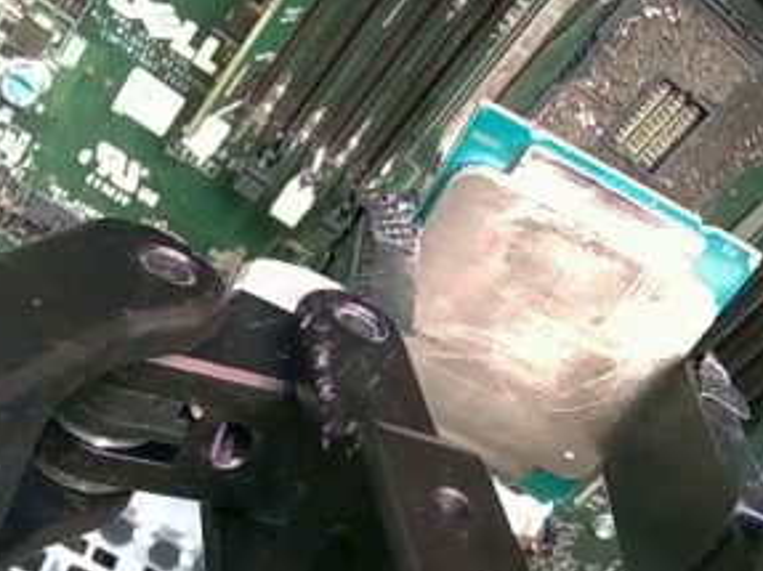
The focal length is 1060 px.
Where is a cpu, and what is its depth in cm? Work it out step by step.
Position in the image: (556, 312)
Edge pixels: (419, 237), (652, 376)
Span in pixels = √((652 − 419)² + (376 − 237)²) = 271 px
Real span ≈ 3.9 cm
Depth = focal length × real span / span in pixels = 1060 × 3.9 / 271 = 15.3 cm
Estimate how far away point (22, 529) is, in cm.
9.4
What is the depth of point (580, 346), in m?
0.147
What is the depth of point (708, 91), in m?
0.234
